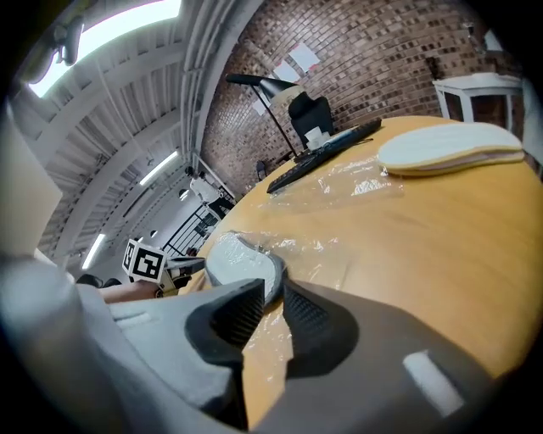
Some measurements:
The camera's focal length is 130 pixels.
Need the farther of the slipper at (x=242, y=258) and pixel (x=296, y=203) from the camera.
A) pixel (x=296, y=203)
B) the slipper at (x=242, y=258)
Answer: A) pixel (x=296, y=203)
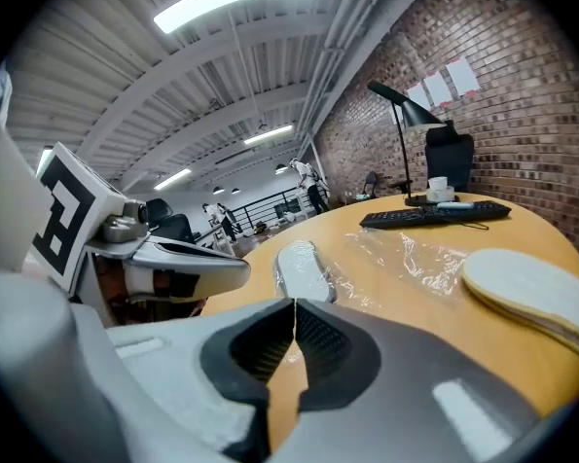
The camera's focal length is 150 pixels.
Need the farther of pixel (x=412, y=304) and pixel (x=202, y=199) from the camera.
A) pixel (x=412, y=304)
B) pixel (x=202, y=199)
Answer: B) pixel (x=202, y=199)
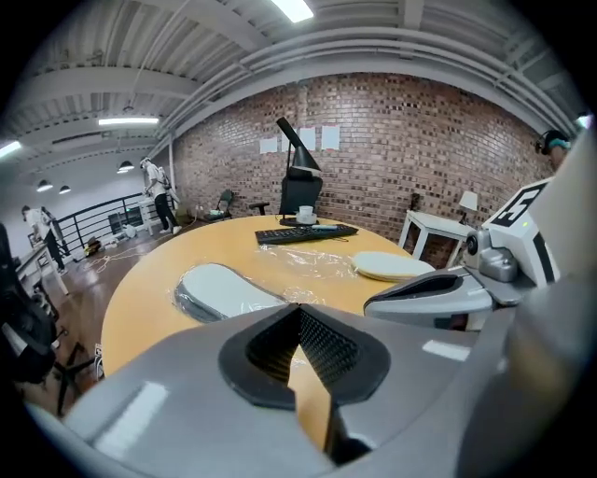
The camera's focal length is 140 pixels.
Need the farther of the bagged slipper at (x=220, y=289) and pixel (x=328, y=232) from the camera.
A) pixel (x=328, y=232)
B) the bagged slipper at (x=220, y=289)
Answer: A) pixel (x=328, y=232)
